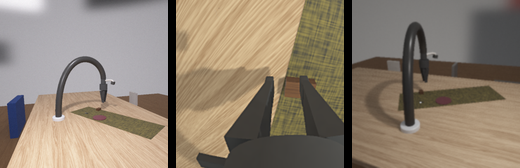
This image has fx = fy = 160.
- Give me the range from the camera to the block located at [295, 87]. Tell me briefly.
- It's about 230 mm away.
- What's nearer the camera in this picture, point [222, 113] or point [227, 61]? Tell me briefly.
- Point [227, 61] is nearer.
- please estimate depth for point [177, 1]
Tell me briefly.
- It's 216 mm away.
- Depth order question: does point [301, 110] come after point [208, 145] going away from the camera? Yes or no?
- no
